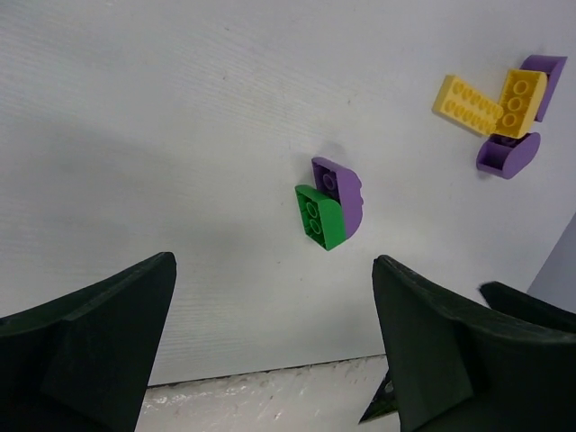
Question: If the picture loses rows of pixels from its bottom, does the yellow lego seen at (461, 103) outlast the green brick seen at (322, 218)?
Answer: Yes.

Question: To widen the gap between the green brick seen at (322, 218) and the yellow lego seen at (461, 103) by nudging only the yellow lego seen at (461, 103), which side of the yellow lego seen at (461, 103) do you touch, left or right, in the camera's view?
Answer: Left.

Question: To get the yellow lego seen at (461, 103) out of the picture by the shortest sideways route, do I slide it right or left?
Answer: Right.

